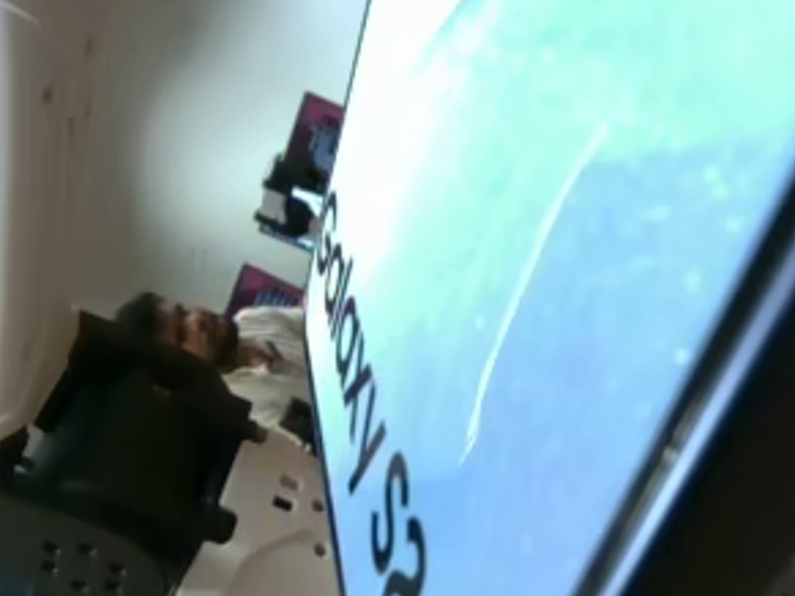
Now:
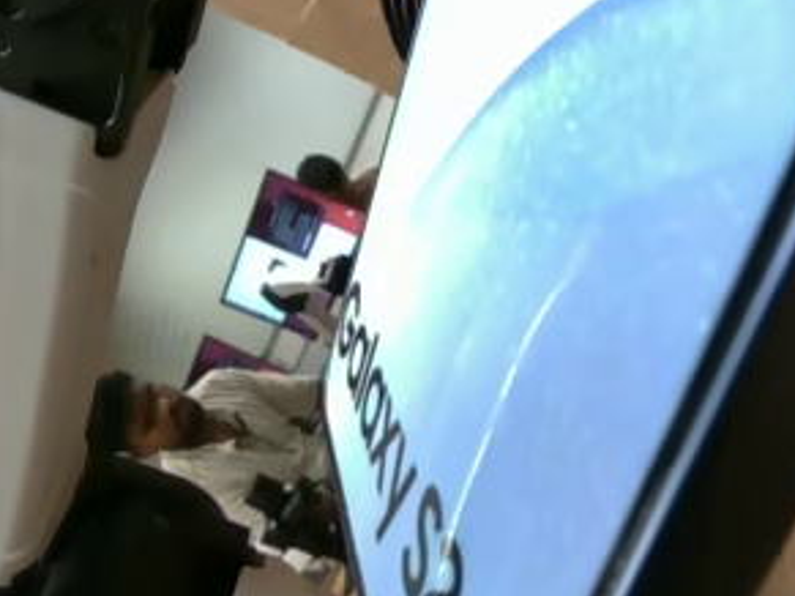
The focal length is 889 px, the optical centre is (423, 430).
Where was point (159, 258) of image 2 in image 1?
[198, 192]
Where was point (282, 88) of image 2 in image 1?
[322, 9]
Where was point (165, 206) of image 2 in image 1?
[204, 133]
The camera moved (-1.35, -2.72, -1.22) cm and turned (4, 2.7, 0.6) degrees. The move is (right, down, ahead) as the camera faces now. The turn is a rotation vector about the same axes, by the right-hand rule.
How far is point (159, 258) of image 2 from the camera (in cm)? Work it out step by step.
Same point in image 1: (198, 192)
Lens distortion: small
With the camera's turn undone = (198, 192) rotated by (-4, -2.7, -0.6) degrees = (155, 257)
Disparity in x = 155 - 159 = -4 px, too small to triangulate
Estimated depth ≈ 364.8 cm
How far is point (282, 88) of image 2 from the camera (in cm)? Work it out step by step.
Same point in image 1: (322, 9)
Lens distortion: small
With the camera's turn undone = (322, 9) rotated by (-4, -2.7, -0.6) degrees = (279, 82)
Disparity in y = 82 - 88 = -6 px, too small to triangulate
Estimated depth ≈ 355.9 cm
